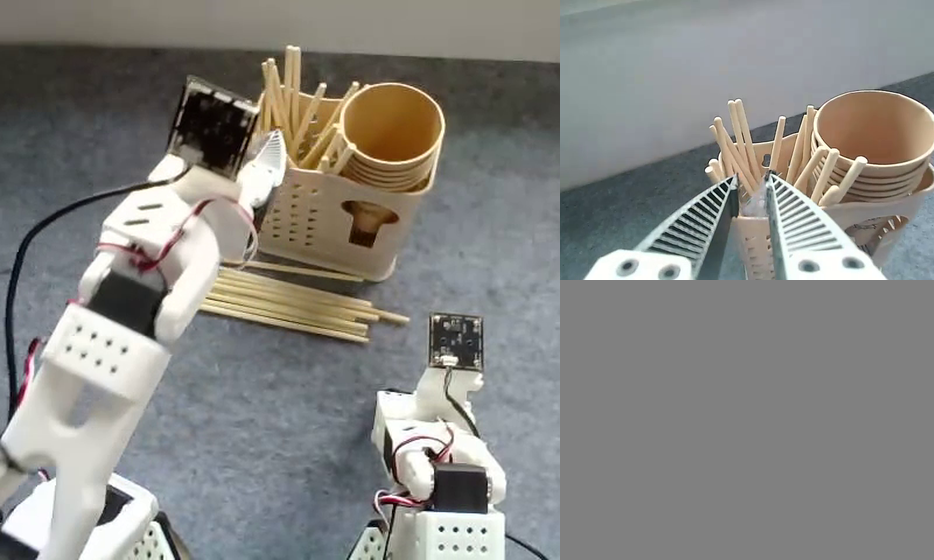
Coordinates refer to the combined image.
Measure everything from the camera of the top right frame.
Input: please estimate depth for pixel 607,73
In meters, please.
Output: about 0.342 m
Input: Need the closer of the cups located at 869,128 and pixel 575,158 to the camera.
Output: the cups located at 869,128
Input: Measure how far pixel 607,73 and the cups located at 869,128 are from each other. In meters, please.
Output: about 0.316 m
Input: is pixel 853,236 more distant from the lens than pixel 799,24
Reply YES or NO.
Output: NO
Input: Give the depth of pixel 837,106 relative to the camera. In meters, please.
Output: about 0.199 m
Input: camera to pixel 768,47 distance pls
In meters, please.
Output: about 0.408 m
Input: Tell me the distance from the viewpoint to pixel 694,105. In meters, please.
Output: about 0.417 m
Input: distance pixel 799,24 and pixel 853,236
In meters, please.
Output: about 0.316 m
